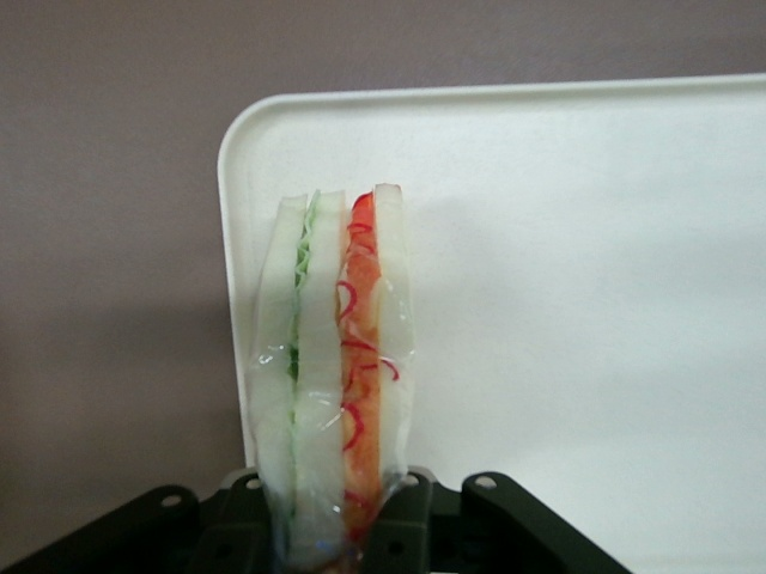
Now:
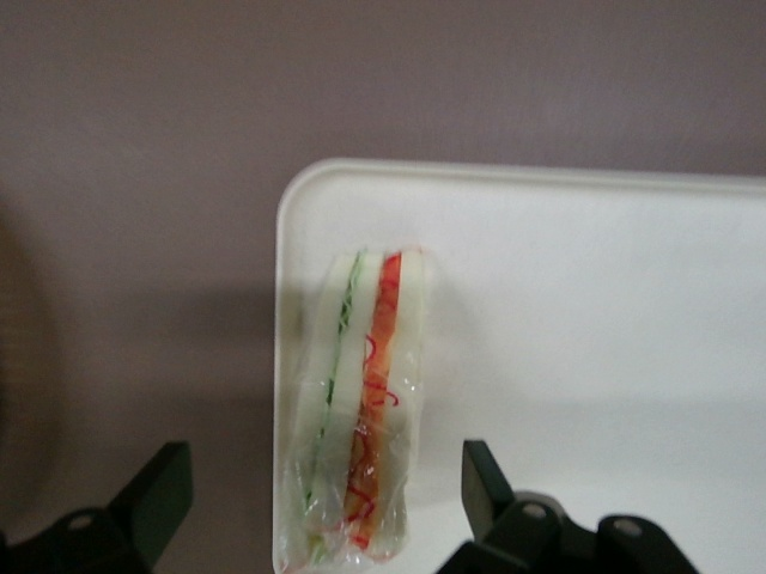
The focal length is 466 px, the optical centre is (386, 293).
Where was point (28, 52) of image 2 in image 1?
out of view
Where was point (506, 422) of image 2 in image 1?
[495, 371]
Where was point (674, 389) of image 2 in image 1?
[665, 314]
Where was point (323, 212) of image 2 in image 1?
[269, 156]
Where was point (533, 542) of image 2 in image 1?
on the gripper
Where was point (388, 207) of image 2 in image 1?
[342, 145]
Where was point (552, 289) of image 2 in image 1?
[529, 220]
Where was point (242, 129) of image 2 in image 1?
[165, 69]
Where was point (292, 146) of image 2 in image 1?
[226, 84]
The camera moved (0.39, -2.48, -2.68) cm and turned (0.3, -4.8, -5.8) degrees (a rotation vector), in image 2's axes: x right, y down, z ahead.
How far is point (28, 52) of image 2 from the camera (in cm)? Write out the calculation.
Same point in image 1: out of view, so can't triangulate
Estimated depth ≈ 26.3 cm
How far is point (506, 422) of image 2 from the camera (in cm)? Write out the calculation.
Same point in image 1: (495, 371)
Lens distortion: small
With the camera's turn undone = (495, 371) rotated by (-0.3, 4.8, 5.8) degrees = (528, 388)
Parallax in y = 388 - 422 = -34 px
Pixels from centre = 388 - 293 = 95 px
Depth = (focal length * move down - pixels from centre * move ahead) / parallax = (466 * (-2.48) - 95 * (-2.68)) / (-34) = (-1155.68 - (-254.6)) / (-34) = -901.08 / (-34) = 26.5 cm
